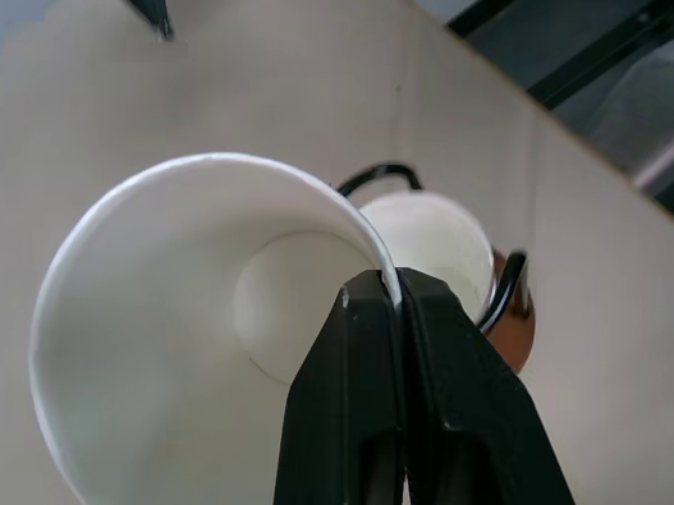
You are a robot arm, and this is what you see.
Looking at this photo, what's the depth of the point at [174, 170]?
0.090 metres

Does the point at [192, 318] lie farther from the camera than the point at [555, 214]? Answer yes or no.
No

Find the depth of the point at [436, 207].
0.221 metres

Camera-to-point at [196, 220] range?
0.115 metres

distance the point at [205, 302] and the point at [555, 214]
0.232 metres

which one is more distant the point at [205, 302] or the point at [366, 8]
The point at [366, 8]

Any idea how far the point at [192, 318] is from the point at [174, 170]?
0.061 metres

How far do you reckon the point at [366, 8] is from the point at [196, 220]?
0.341 metres

